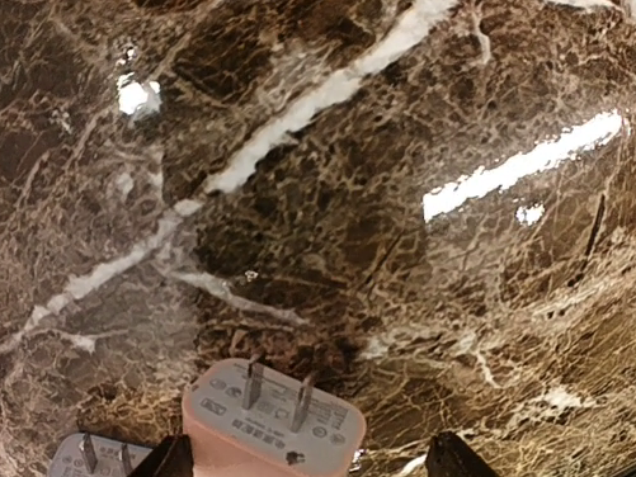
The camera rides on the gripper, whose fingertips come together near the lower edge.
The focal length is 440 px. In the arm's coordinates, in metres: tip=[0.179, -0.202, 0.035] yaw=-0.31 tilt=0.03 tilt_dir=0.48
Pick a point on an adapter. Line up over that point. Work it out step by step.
Adapter: pixel (274, 440)
Spot straight below the gripper: (315, 458)
Gap right in the picture ≈ -0.009 m
Gap up in the picture ≈ 0.006 m
Picture right, in the arm's axes = (cos(yaw), sin(yaw)) = (cos(-0.31), sin(-0.31)) = (0.952, -0.305)
Picture up, in the arm's axes = (-sin(yaw), cos(yaw)) = (0.305, 0.952)
Move = gap right × picture right + gap up × picture up = -0.009 × (0.952, -0.305) + 0.006 × (0.305, 0.952) = (-0.007, 0.008) m
Goal = tip + move = (0.179, -0.202) + (-0.007, 0.008) = (0.172, -0.194) m
Length of the move = √((-0.007)² + 0.008²) = 0.011 m
Lined up before the move (within 0.02 m)? 0.011 < 0.02, so yes
